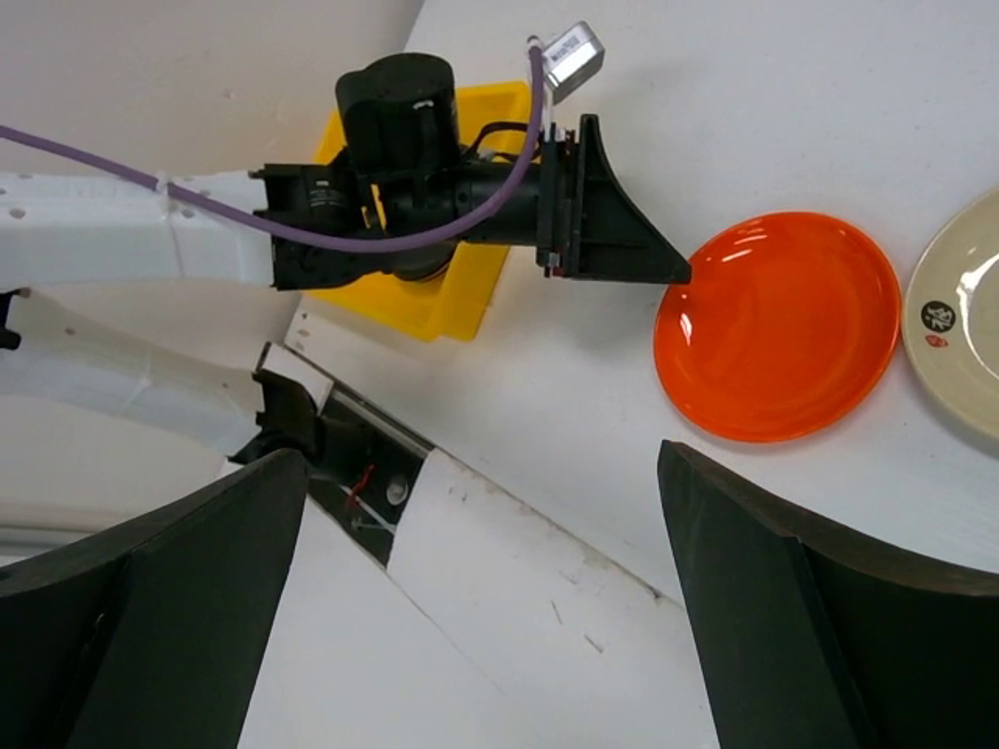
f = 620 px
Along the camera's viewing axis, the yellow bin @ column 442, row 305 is 21.1 inches out.
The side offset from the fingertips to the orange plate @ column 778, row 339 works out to 7.1 inches to the right.
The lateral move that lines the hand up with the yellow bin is 1.8 inches to the left.
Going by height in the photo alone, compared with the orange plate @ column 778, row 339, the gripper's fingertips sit lower.
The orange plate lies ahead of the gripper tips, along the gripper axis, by 7.3 inches.
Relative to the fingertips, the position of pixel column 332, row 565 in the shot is lower.
